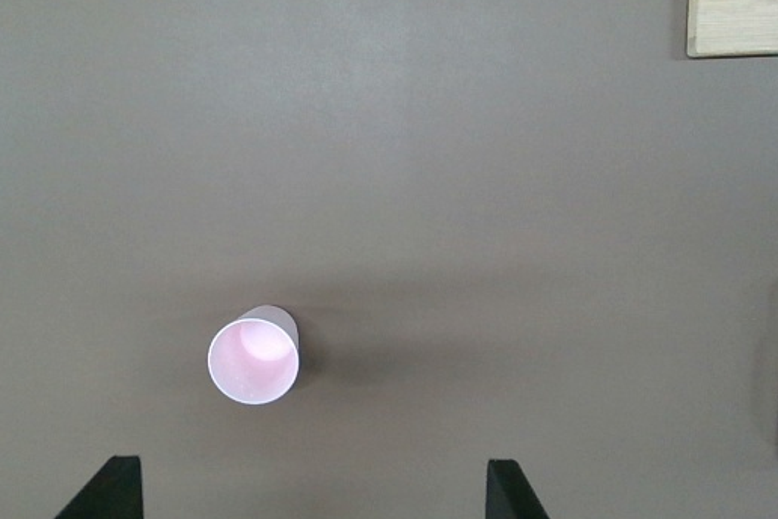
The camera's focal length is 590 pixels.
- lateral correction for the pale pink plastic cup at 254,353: left
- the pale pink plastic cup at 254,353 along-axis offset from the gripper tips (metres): 0.402
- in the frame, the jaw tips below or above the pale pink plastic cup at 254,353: below
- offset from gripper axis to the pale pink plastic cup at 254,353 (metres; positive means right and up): -0.089, -0.074
